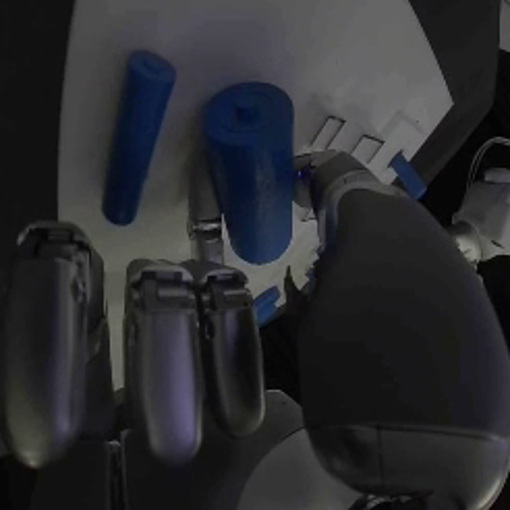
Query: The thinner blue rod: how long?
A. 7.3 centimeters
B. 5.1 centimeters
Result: B.
